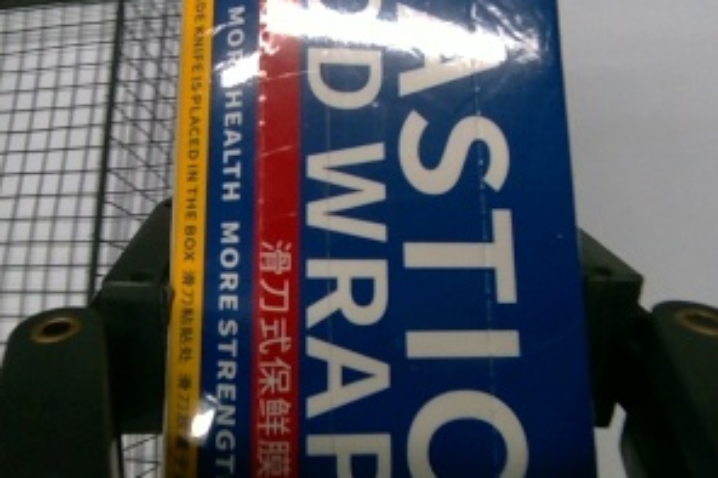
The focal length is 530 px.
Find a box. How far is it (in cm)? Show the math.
Pixel: (379, 321)
Opposite edges: (175, 188), (571, 188)
Span in the image = 571 - 175 = 396 px
Physical span ~ 4.6 cm
Depth = focal length * physical span / span in the image = 530 * 4.6 / 396 = 6.2 cm
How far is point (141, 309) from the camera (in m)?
0.061
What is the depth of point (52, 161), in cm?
29.2
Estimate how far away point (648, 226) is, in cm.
23.7
